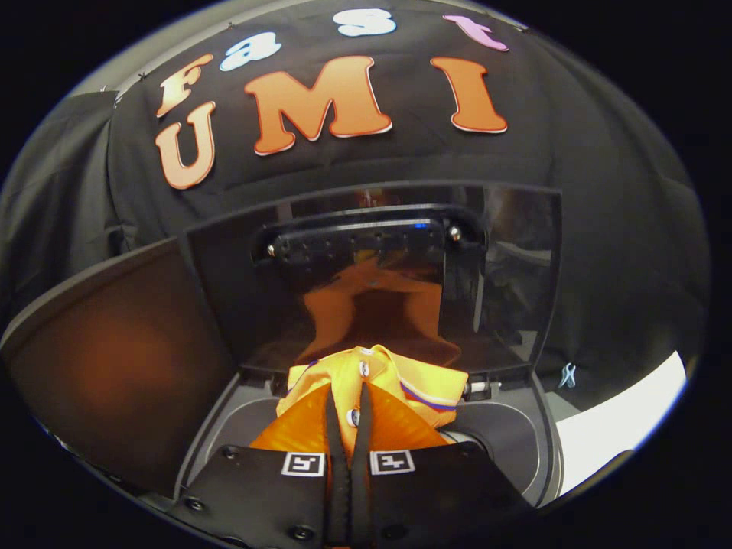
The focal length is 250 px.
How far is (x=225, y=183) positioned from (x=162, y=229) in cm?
38.7

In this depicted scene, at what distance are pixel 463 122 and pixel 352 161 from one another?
32.3 cm

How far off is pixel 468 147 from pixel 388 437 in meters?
0.667

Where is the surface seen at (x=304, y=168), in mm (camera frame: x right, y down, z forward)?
(-156, -316, 569)

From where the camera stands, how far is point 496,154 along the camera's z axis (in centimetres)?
50.0

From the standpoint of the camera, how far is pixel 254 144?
541 millimetres

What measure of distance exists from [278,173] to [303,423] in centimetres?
66.0

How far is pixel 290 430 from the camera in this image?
78mm

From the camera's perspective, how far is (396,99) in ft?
1.528

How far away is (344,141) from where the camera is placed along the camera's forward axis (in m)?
0.531

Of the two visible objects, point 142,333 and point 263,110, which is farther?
point 263,110

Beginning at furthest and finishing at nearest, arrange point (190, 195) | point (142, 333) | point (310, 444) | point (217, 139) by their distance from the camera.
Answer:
point (190, 195)
point (217, 139)
point (142, 333)
point (310, 444)

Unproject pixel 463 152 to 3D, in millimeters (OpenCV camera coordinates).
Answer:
(253, -352, 513)

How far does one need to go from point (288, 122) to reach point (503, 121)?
0.581m

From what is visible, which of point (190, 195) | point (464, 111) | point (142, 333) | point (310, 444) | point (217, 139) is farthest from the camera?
point (190, 195)

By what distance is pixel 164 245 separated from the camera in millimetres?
194

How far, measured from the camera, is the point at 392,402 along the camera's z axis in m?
0.106

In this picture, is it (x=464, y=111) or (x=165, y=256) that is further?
(x=464, y=111)

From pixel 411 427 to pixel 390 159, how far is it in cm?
61.1

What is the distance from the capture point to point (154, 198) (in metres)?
0.627

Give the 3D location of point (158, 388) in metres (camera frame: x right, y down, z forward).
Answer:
(-0.235, 0.152, 0.173)

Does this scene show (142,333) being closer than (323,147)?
Yes

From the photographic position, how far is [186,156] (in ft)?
1.815
